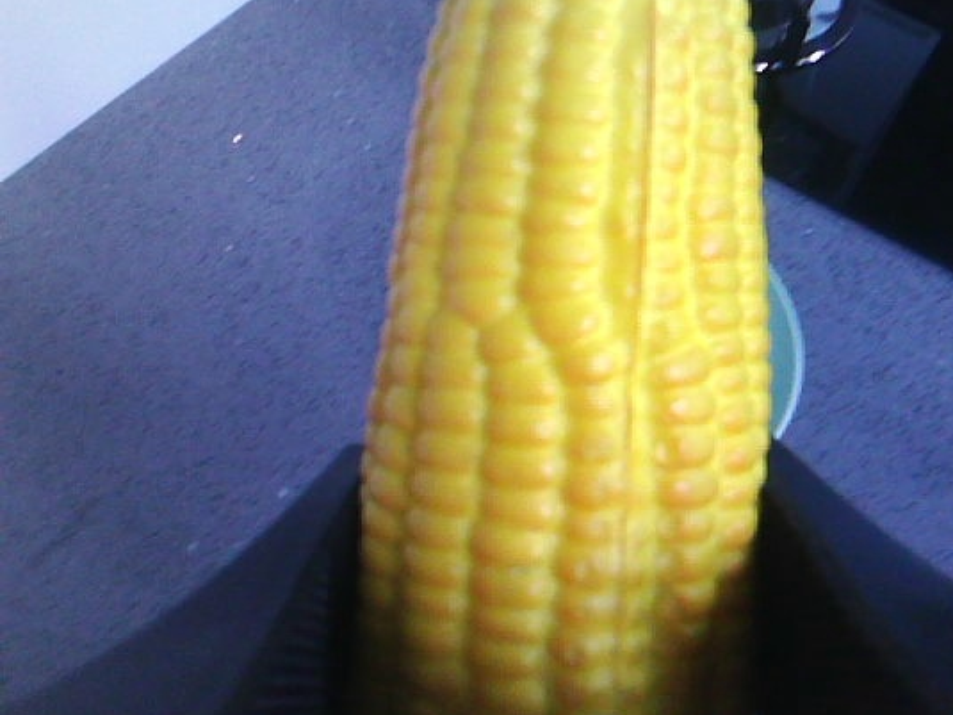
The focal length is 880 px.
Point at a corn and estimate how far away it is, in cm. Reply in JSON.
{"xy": [567, 407], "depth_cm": 8.5}
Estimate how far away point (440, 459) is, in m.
0.088
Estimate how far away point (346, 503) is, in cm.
9.7
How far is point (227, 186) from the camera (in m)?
0.536
